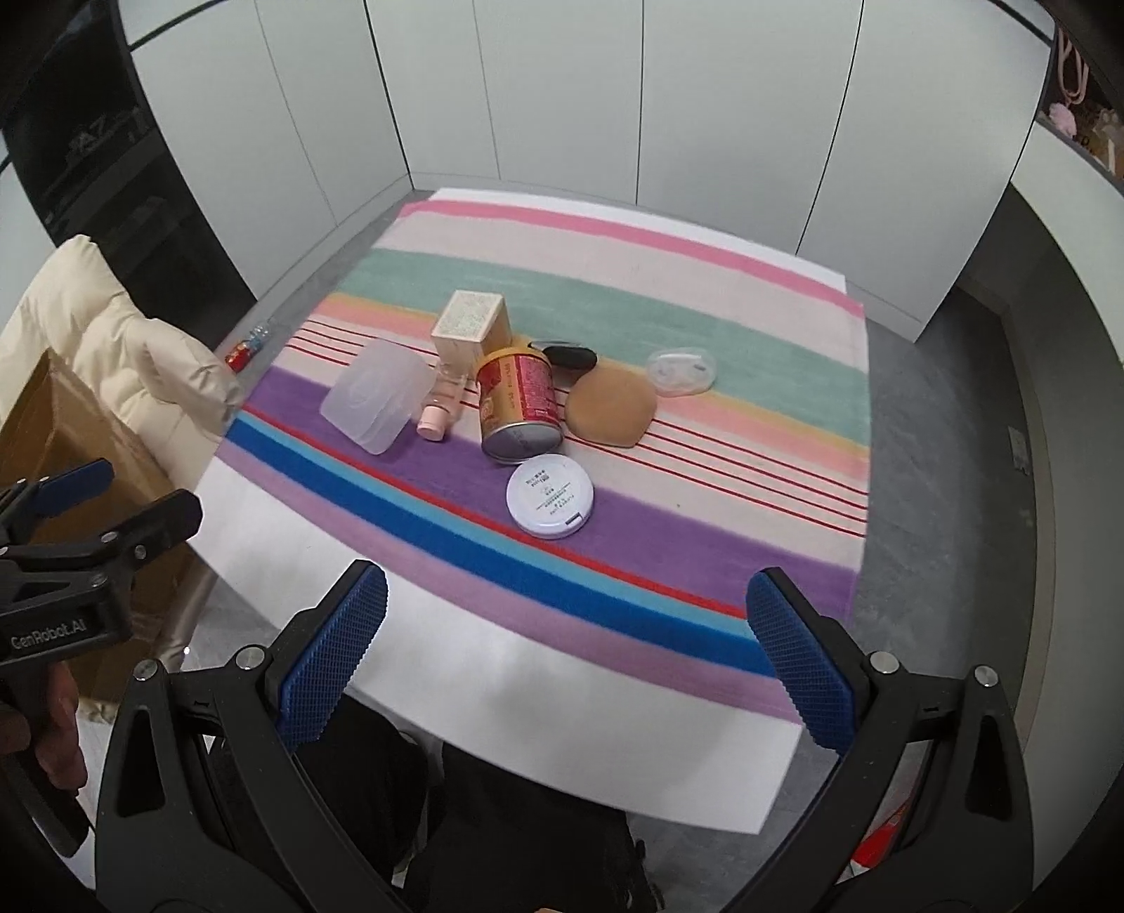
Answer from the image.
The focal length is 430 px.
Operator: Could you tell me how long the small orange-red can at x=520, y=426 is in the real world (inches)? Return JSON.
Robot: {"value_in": 3.0}
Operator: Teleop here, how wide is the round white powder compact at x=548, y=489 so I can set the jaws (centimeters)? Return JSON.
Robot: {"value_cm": 5.6}
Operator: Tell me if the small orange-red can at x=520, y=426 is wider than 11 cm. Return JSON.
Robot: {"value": false}
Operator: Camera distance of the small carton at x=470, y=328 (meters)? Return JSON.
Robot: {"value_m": 0.307}
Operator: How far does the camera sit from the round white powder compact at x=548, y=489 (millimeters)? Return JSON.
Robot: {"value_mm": 279}
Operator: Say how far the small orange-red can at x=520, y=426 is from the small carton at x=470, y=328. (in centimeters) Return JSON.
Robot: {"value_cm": 9.7}
